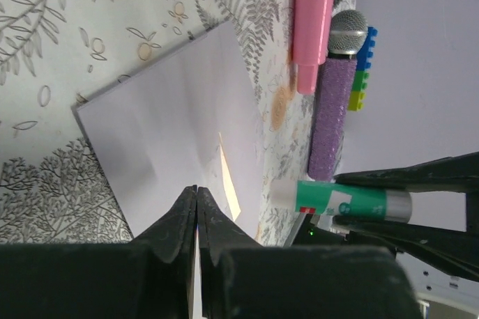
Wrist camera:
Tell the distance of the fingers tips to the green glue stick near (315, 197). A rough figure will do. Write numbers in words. Seven centimetres
